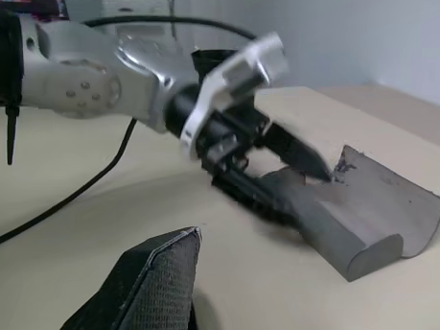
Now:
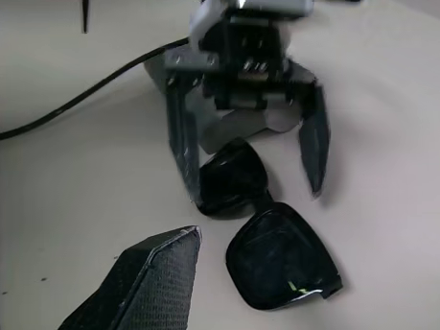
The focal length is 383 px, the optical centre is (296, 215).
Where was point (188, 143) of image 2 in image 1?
hidden
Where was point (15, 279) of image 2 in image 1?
out of view
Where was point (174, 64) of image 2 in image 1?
moved
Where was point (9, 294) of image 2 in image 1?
out of view
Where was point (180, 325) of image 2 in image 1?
on the gripper
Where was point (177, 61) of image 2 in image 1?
moved
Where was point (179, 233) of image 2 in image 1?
on the gripper
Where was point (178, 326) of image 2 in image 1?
on the gripper
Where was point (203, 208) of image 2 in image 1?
out of view
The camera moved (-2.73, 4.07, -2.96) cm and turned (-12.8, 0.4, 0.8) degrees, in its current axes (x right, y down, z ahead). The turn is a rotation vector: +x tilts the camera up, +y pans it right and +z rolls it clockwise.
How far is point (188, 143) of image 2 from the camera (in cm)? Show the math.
In image 1: hidden, so can't triangulate
Estimated depth ≈ 22.8 cm
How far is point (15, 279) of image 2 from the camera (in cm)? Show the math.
In image 1: out of view, so can't triangulate
Estimated depth ≈ 21.5 cm
